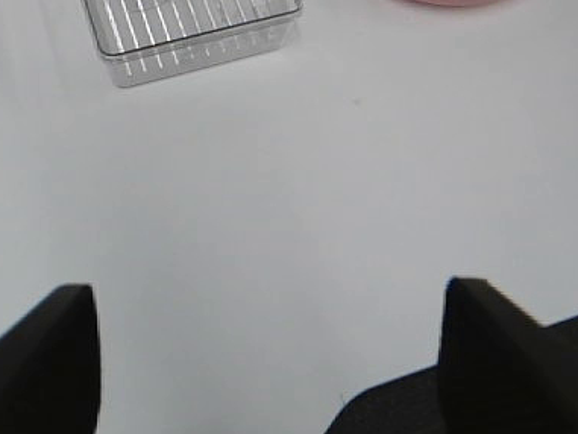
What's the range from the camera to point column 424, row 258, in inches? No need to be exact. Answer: 19 in
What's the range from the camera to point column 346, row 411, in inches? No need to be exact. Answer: 18 in
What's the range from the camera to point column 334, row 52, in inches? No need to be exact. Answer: 20 in
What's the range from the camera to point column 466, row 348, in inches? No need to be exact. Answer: 4 in
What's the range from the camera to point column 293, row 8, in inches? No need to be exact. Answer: 19 in
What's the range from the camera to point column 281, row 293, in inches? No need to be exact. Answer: 18 in
